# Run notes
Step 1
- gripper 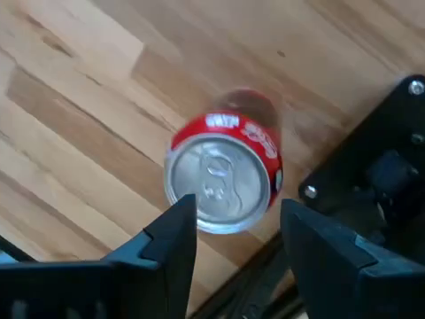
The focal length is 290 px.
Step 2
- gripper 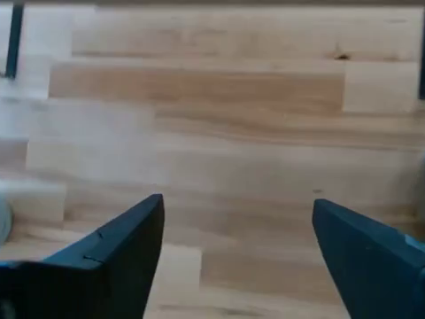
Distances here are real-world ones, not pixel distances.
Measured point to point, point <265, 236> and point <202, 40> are 18.8 cm apart.
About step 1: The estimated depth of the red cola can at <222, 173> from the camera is 13.9 cm.
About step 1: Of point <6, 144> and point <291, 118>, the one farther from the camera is point <6, 144>.
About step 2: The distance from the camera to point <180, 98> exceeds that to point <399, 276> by 20.7 cm.
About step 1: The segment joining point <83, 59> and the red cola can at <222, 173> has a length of 20.1 cm.
